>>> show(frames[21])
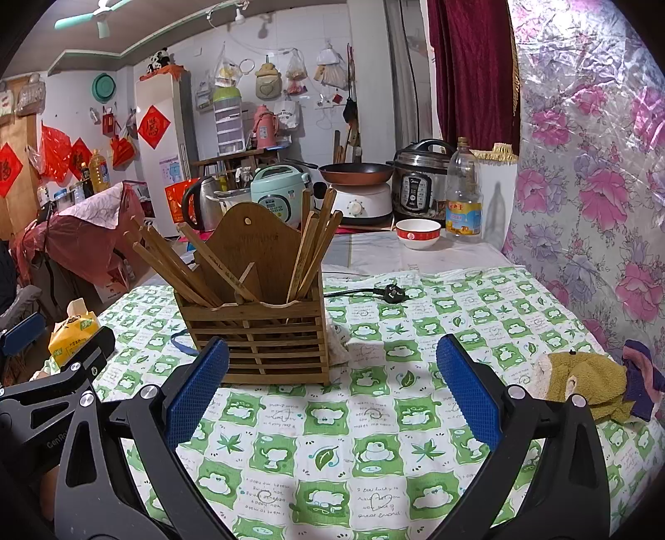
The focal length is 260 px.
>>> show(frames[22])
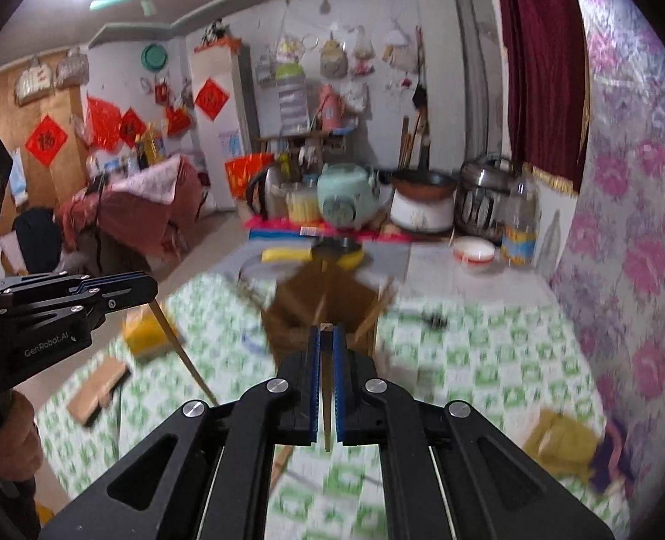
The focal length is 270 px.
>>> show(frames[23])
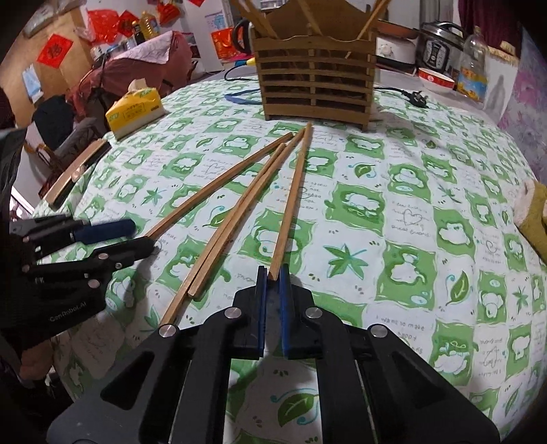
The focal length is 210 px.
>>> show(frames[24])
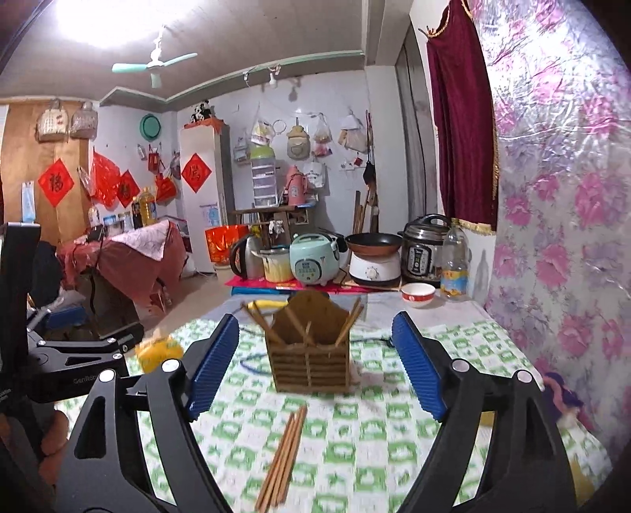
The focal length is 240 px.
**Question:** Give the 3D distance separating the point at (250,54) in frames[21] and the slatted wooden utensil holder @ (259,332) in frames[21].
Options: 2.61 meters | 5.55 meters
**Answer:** 2.61 meters

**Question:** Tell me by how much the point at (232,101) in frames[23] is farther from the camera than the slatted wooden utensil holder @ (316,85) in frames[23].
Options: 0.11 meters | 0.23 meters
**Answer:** 0.11 meters

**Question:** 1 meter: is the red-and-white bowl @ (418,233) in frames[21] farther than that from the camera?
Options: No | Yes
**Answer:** No

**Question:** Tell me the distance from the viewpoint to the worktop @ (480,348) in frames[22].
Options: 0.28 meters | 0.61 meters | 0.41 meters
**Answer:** 0.41 meters

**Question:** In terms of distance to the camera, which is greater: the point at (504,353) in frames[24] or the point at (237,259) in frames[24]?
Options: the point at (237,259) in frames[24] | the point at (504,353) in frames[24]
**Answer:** the point at (237,259) in frames[24]

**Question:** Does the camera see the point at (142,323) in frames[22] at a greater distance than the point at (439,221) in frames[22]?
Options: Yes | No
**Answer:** No

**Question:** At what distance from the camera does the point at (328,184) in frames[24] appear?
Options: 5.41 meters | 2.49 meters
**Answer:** 2.49 meters

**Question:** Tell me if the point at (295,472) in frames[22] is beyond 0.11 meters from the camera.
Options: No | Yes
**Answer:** Yes

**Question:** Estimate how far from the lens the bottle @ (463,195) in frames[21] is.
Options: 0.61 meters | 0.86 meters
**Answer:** 0.61 meters

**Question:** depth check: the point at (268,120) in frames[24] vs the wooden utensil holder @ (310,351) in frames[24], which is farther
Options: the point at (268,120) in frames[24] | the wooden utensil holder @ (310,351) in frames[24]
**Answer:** the point at (268,120) in frames[24]

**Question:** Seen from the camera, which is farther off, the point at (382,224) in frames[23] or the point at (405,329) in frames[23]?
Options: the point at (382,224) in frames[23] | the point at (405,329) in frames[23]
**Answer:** the point at (382,224) in frames[23]

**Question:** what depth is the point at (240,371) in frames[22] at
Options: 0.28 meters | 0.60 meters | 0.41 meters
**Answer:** 0.41 meters

